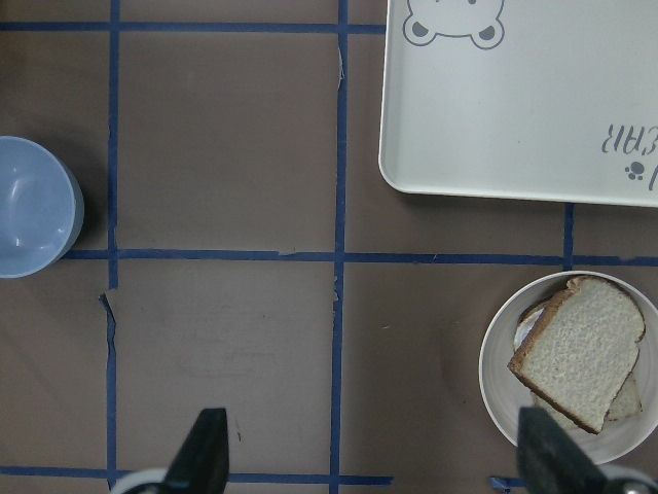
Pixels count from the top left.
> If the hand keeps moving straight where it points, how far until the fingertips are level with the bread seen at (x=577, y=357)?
It's 11.7 inches.
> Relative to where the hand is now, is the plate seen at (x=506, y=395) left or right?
The answer is right.
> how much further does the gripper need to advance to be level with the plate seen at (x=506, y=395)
12.9 inches or so.
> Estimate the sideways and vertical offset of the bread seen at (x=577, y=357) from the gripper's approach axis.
You'd move 8.8 inches right and 3.2 inches down.
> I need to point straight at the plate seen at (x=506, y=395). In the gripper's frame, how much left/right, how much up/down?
It's 6.6 inches right and 5.3 inches down.
